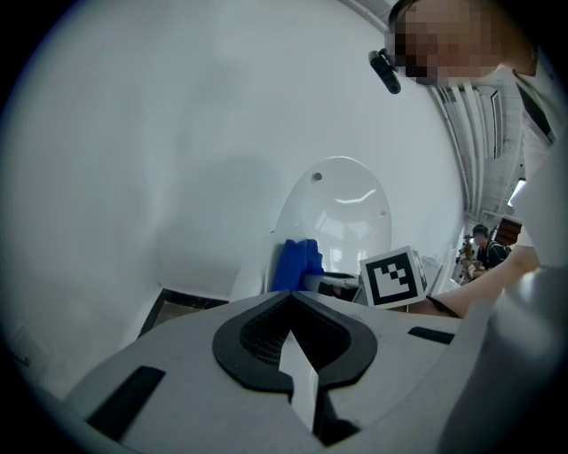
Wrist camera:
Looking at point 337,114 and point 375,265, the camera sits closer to point 375,265.
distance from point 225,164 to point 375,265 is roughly 52.6 cm
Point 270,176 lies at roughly 50.4 cm from the camera.
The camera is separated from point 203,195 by 45.0 cm.
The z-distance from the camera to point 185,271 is 50.8 cm.
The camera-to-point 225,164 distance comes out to 44.1 cm.
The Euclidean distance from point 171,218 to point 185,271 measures 25.2 cm.
